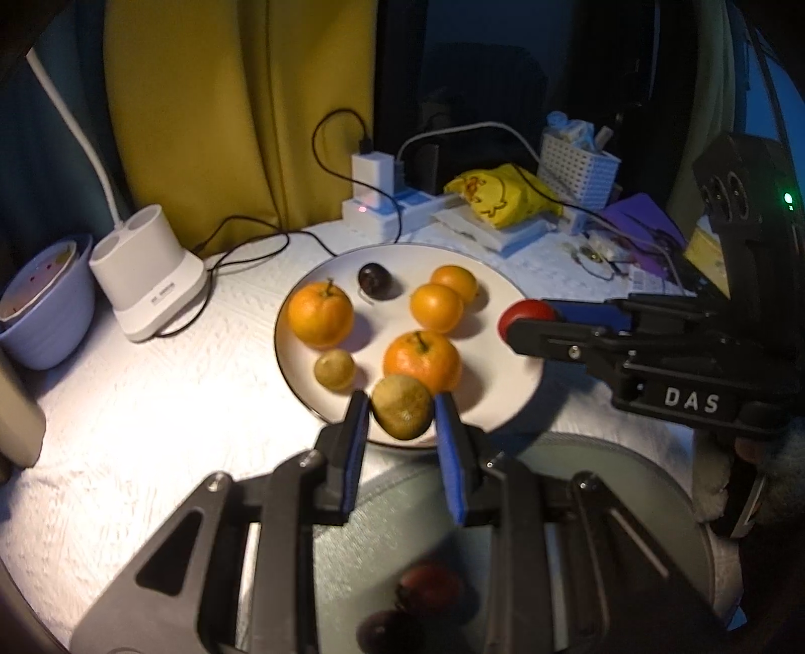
The dark fruit near (373, 277) measures 28mm across.
In this photo, of the dark fruit near (373, 277) and the white basket, the more distant one is the white basket.
